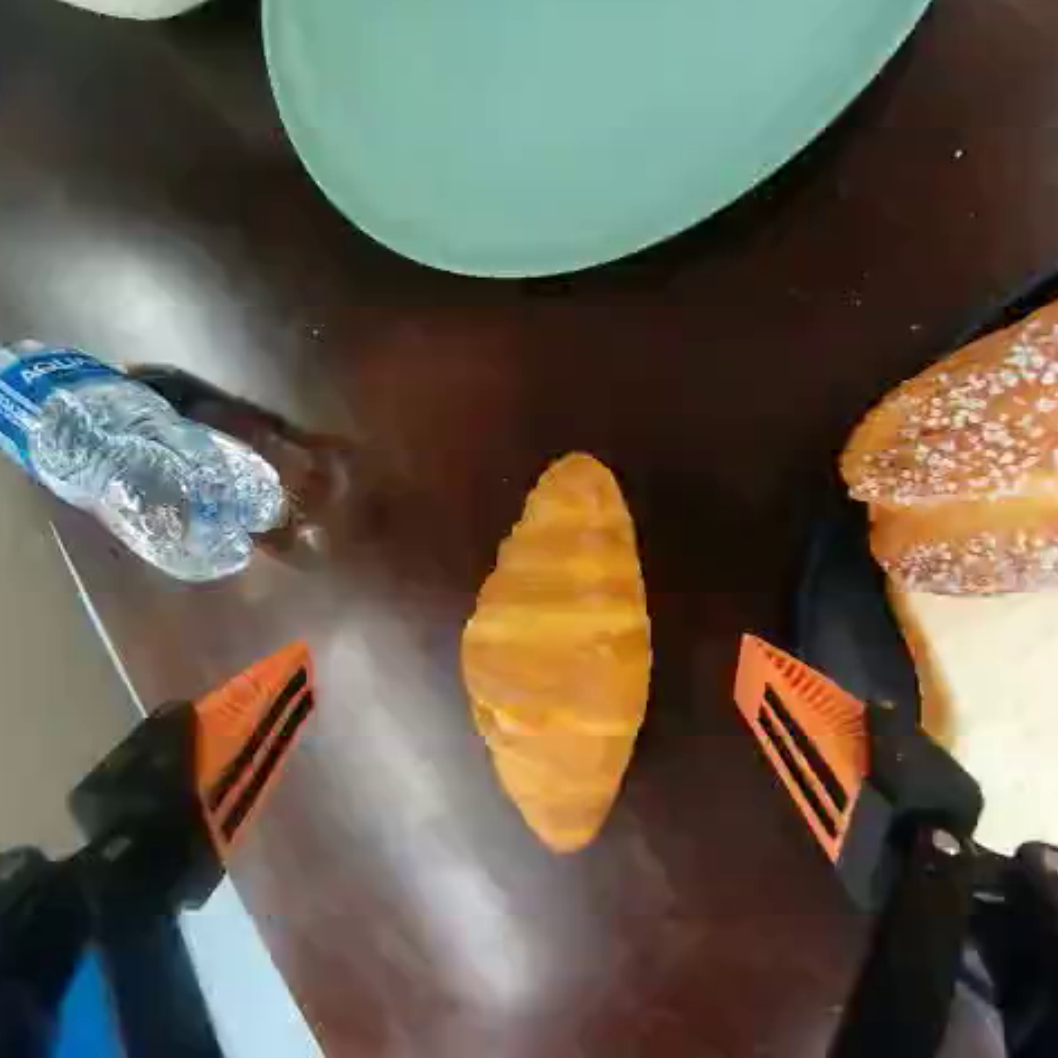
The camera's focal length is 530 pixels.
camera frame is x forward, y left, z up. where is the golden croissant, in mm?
(168, -9, -29)
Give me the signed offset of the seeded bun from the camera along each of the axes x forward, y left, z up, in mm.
(102, -102, 16)
